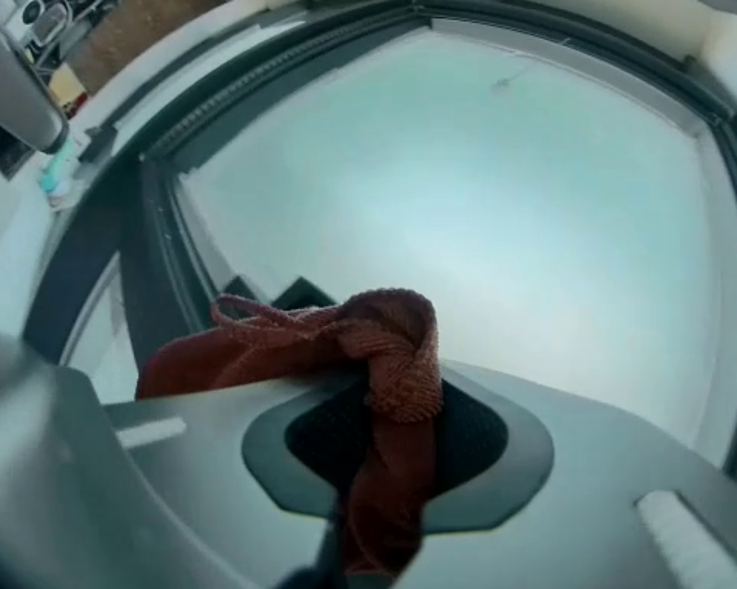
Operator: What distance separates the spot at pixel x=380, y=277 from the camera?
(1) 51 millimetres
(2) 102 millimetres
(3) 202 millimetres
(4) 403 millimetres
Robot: (3) 202 millimetres
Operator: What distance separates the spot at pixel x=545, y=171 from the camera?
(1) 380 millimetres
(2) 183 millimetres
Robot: (2) 183 millimetres
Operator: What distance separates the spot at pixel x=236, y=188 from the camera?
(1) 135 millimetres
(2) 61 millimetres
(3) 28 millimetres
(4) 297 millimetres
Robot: (4) 297 millimetres
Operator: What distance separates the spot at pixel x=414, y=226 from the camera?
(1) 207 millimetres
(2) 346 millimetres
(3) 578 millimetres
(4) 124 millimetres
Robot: (1) 207 millimetres
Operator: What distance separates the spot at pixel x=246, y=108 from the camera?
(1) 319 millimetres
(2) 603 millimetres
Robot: (1) 319 millimetres
